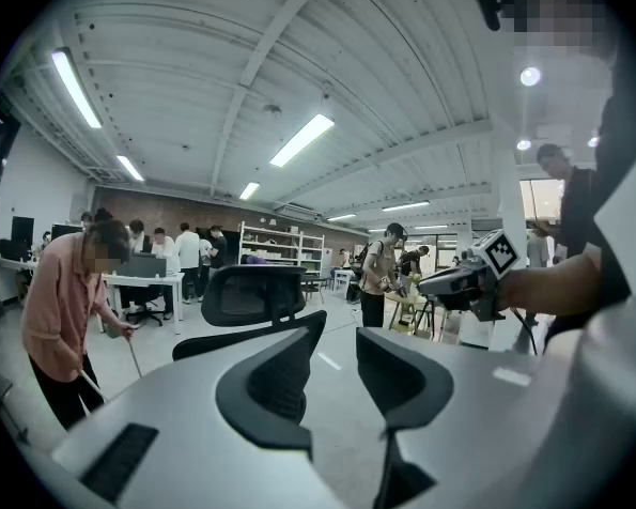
How far away from the viewer does the chair @ (251, 297) sit? Answer: I'd estimate 0.44 m.
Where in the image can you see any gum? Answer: I can't spot any gum.
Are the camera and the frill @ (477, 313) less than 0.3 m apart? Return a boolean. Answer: I can't find the frill in this picture.
